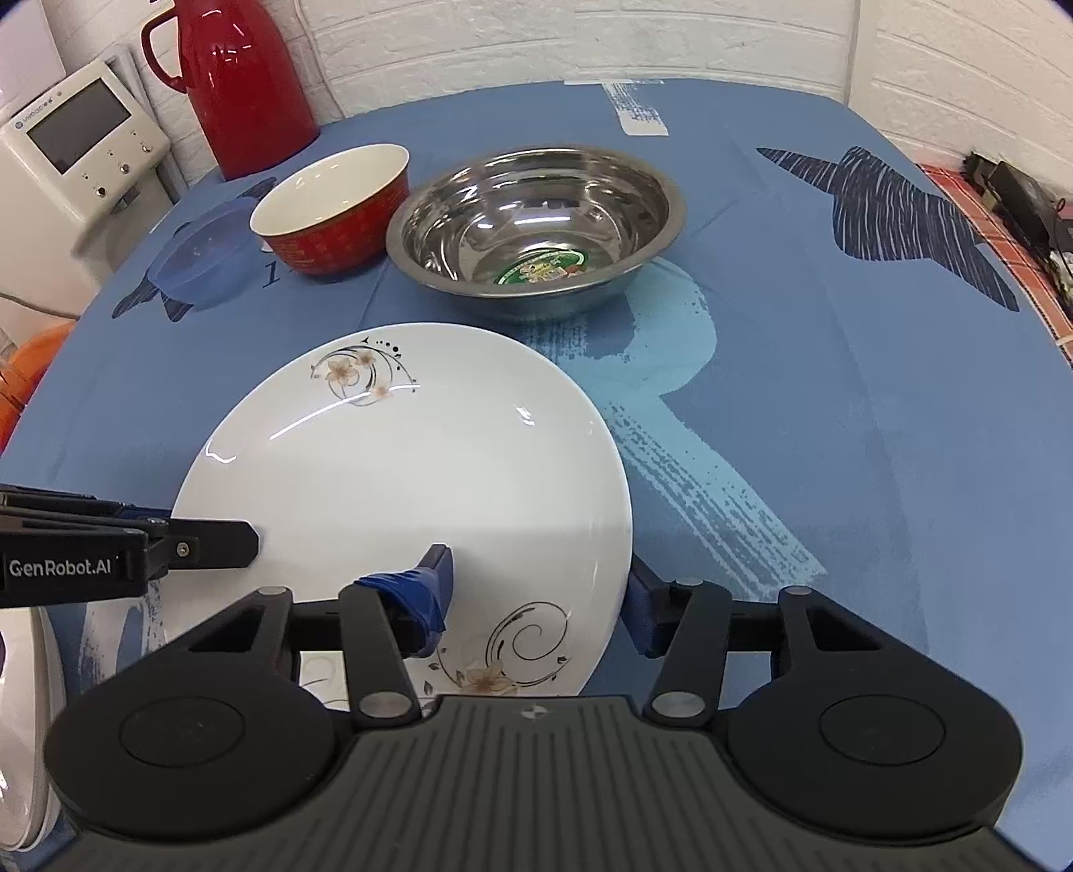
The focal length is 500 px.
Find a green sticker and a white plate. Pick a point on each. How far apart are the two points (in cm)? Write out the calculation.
Green sticker: pixel (545, 264), depth ≈ 26.2 cm
White plate: pixel (389, 443), depth ≈ 18.0 cm
Difference across the image ≈ 11.3 cm
Depth difference = 26.2 − 18.0 = 8.2 cm
Distance = √(difference across the image² + depth difference²) = √(11.3² + 8.2²) = 14.0 cm
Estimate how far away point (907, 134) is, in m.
0.46
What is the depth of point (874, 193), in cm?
29.5
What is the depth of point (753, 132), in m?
0.36
